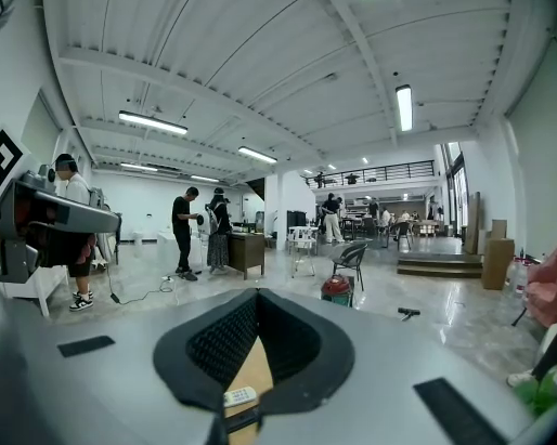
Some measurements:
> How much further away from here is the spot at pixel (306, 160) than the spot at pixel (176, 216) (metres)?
2.16 m
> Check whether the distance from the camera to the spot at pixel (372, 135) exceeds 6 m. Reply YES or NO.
NO
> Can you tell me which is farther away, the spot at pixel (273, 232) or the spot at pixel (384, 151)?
The spot at pixel (273, 232)
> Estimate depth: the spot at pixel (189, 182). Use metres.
5.45 m
